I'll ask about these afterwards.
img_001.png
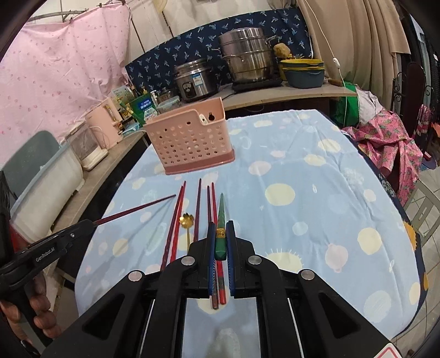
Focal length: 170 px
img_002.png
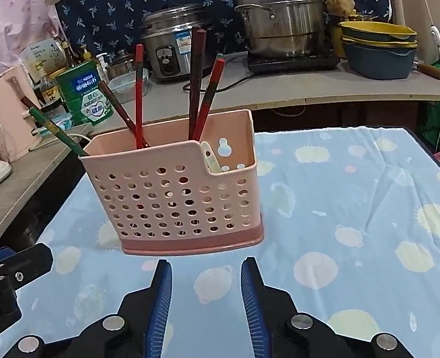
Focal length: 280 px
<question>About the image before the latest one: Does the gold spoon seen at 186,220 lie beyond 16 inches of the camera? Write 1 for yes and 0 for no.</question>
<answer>0</answer>
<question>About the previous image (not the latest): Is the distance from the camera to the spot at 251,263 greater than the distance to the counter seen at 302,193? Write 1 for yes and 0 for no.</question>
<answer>0</answer>
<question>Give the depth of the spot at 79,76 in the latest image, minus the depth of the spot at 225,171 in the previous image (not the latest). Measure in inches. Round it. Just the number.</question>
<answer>12</answer>
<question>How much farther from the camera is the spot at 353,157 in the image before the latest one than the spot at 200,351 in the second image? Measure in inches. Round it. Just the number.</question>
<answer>2</answer>
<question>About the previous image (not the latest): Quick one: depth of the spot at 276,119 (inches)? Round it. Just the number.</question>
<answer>20</answer>
